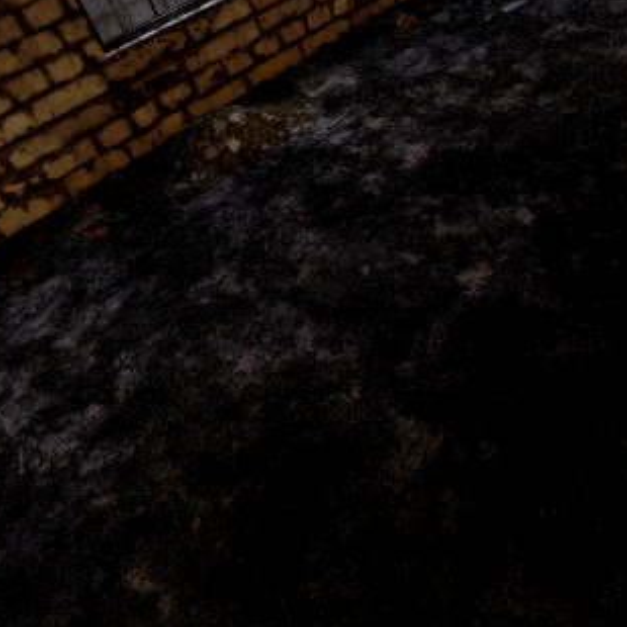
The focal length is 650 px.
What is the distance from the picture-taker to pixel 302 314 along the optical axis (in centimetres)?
440

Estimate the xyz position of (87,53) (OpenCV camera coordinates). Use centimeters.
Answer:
(-217, -260, 659)

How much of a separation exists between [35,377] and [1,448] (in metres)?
0.61

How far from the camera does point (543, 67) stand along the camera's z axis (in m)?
5.87

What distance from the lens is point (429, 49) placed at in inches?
278

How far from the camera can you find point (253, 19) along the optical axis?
7.42 m

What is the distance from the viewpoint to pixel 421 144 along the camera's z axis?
18.2 ft

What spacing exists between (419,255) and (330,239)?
31.7 inches

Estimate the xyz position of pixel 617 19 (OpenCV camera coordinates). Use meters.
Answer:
(3.14, -3.03, 6.12)

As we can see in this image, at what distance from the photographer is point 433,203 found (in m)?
4.83

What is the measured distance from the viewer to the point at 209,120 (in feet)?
21.7

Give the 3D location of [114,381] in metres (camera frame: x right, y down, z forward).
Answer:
(-1.29, 0.43, 4.57)

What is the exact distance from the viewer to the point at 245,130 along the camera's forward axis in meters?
6.54

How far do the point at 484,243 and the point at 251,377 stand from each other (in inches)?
69.7

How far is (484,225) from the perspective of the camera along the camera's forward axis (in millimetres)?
4424
